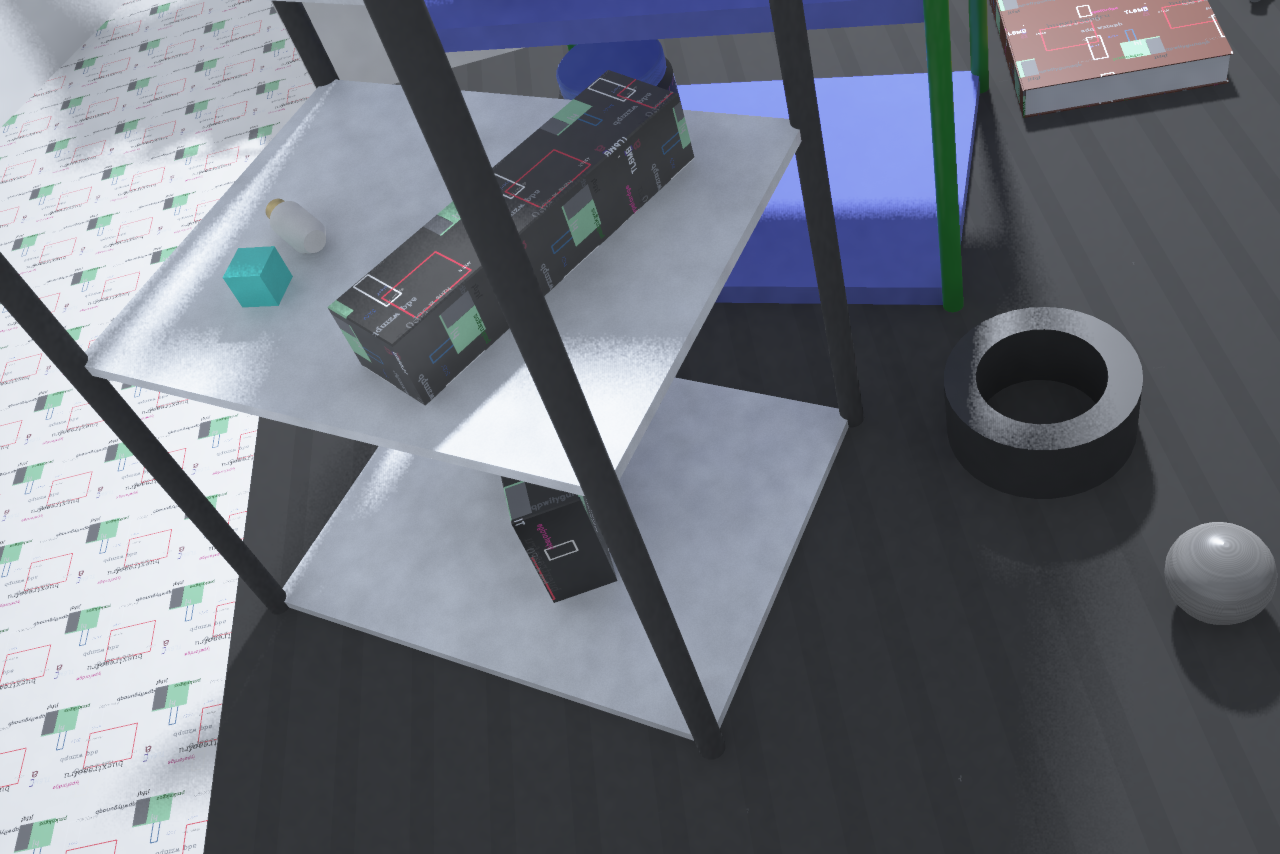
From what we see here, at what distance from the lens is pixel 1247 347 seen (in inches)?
30.79

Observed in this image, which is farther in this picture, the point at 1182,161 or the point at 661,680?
the point at 1182,161

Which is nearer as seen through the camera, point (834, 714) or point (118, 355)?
point (118, 355)

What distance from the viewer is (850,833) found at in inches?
25.41

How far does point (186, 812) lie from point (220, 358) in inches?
46.48

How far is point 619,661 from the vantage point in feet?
2.41

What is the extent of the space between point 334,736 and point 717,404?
1.073ft

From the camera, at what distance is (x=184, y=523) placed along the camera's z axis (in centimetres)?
194.0

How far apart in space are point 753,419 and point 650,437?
0.232 feet

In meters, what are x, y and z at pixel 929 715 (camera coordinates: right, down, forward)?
(0.158, 0.158, 0.676)

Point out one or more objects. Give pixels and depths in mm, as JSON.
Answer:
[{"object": "ball", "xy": [1220, 573], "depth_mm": 635}]

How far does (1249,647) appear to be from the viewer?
659 millimetres

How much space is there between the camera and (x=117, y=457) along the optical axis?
81.68 inches

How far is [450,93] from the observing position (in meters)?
0.36

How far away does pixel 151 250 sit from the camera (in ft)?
8.00

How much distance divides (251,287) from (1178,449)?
21.36 inches

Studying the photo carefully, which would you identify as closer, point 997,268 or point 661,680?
point 661,680

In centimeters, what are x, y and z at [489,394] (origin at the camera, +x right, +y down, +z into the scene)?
(-6.9, -1.5, 56.5)
